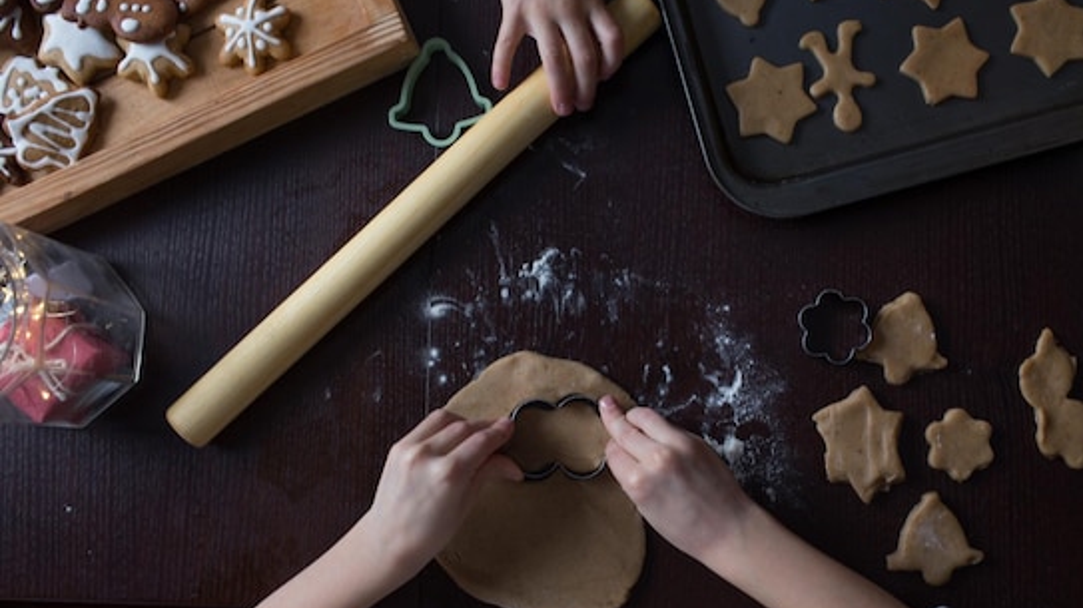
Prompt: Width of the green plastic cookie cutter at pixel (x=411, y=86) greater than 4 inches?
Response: no

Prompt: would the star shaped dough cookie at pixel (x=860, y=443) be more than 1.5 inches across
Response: yes

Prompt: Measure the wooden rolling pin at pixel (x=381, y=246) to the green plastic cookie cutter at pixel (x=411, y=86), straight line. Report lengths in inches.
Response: 4.3

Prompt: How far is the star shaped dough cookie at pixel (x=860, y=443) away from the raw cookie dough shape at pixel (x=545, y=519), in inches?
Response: 7.8

